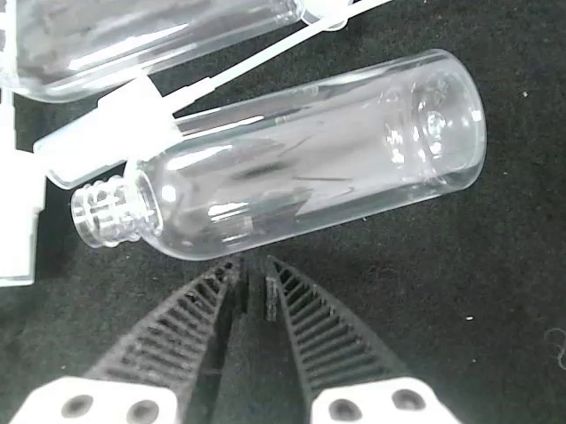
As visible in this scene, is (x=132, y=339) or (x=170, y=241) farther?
(x=170, y=241)

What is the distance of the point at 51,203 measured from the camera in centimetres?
14.3

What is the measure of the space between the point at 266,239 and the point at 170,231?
31 mm

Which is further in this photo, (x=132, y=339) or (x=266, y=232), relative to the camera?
(x=266, y=232)

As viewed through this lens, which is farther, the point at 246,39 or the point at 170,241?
the point at 246,39

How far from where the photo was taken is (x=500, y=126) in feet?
0.466

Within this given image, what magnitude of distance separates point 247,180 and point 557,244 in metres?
0.108

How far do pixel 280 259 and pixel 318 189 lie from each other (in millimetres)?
31

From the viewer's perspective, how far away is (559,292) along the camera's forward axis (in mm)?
138

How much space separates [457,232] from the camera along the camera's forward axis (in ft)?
0.459

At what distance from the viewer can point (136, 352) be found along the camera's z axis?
90 millimetres

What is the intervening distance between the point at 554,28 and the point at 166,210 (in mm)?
149

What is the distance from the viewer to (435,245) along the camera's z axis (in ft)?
0.458

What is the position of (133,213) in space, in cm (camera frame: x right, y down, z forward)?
(-4.3, 0.1, 11.7)

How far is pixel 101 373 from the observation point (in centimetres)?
8.5

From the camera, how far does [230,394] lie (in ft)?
0.449

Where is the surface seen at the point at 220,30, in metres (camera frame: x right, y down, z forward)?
(-0.022, -0.063, 0.140)

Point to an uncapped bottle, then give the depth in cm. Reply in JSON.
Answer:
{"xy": [302, 169], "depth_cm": 12.1}
